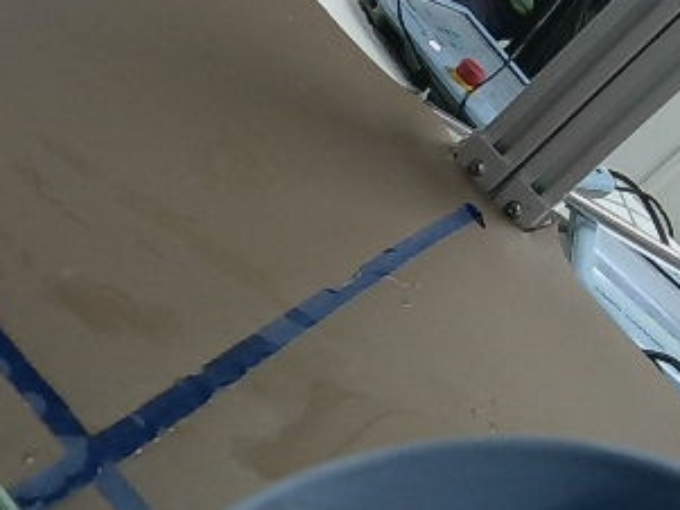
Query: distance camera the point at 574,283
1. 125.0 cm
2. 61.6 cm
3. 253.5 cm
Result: 2
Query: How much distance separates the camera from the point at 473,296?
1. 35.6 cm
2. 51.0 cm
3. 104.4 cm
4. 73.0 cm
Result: 2
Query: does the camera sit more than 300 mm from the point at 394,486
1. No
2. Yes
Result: 1
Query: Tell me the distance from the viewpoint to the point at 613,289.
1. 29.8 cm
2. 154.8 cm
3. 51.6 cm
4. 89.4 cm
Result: 4
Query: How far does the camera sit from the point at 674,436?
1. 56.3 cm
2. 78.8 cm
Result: 1
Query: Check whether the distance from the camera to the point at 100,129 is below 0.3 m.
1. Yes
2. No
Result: 2
